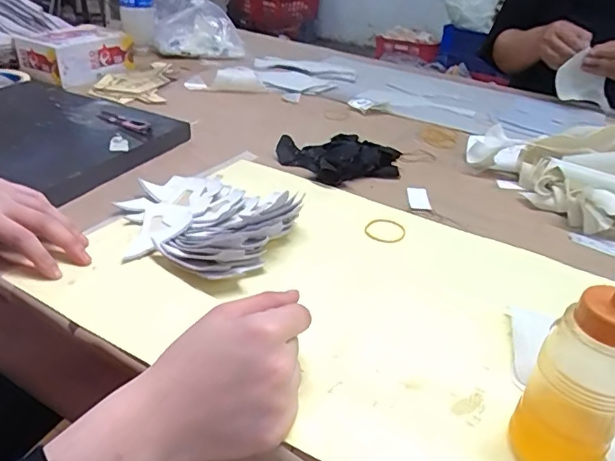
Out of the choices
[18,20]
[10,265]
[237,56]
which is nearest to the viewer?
[10,265]

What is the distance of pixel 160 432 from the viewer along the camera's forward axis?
0.279 m

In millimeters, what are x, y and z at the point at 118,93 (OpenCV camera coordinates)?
(-297, -215, 798)

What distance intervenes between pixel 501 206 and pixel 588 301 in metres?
0.335

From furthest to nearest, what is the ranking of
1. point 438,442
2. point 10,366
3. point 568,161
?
1. point 568,161
2. point 10,366
3. point 438,442

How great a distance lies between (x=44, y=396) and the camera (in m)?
0.487

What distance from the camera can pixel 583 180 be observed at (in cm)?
55.8

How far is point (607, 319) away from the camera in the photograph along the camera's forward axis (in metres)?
0.248

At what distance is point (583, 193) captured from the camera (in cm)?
54.2

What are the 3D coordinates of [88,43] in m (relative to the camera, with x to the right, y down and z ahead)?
(-0.355, -0.303, 0.826)

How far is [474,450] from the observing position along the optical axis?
30.6cm

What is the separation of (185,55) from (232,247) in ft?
2.364

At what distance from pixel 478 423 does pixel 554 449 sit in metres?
0.048

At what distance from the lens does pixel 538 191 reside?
575 mm

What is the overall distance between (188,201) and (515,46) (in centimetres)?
71.2

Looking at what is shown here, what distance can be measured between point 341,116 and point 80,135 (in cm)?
38.6

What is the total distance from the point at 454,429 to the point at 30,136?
0.560 metres

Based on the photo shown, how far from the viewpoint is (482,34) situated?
2248mm

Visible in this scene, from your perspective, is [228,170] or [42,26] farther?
[42,26]

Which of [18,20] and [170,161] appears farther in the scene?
[18,20]

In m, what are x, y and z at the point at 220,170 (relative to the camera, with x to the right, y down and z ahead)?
(-0.105, -0.073, 0.616)

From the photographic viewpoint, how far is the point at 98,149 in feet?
1.911

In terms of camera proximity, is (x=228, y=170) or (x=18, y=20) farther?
(x=18, y=20)
